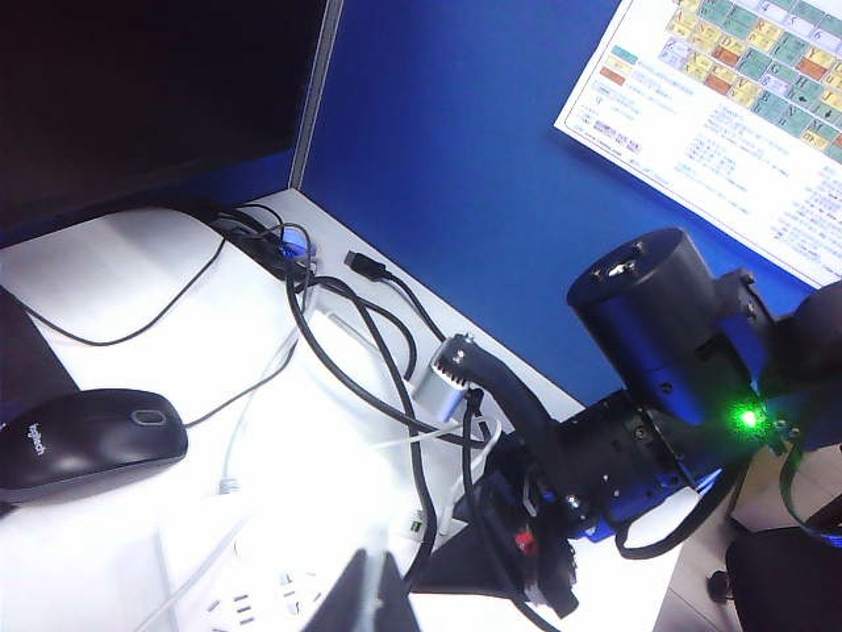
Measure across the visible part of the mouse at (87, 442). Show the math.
Actual size ≈ 5.7 cm
Edges: (77, 391), (97, 485)
Size in pixels = √((97 − 77)² + (485 − 391)²) = 96 px
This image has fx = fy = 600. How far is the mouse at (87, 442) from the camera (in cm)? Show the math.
Depth = focal length × actual size ÷ size in pixels = 600 × 5.7 ÷ 96 = 35.6 cm
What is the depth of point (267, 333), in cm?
50.0
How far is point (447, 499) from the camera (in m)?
0.442
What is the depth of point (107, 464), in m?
0.345
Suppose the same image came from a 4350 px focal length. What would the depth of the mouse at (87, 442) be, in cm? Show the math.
Depth = focal length × actual size ÷ size in pixels = 4350 × 5.7 ÷ 96 = 258.3 cm
